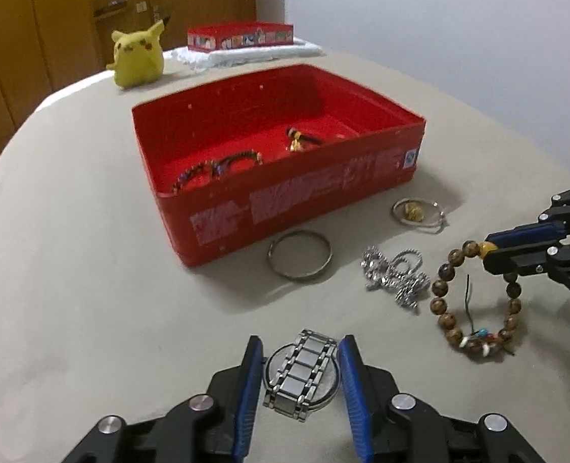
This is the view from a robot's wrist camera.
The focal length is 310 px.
In this picture, how far from the camera is the spot at (x=51, y=382)? (in centimetres) ~15.7 cm
Camera-to-spot at (x=434, y=221) range? (in centimetres) ~25.7 cm
Kindly provide the distance between the spot at (x=119, y=224) and the spot at (x=434, y=221). (in centimetres) ~29.6 cm
